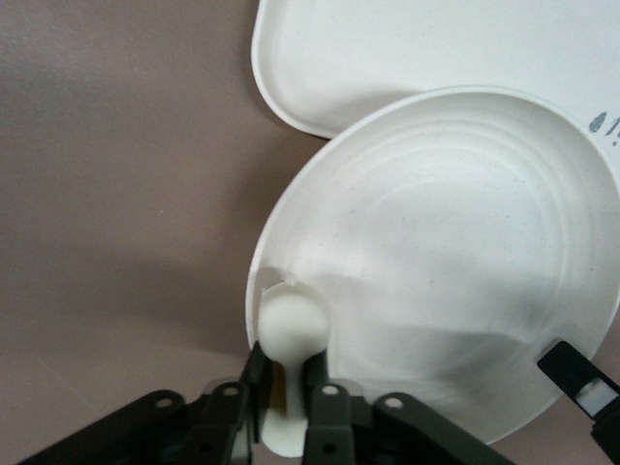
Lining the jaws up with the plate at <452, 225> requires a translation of 3.4 in to the right and 2.5 in up.
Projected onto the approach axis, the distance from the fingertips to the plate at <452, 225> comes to 1.9 in.
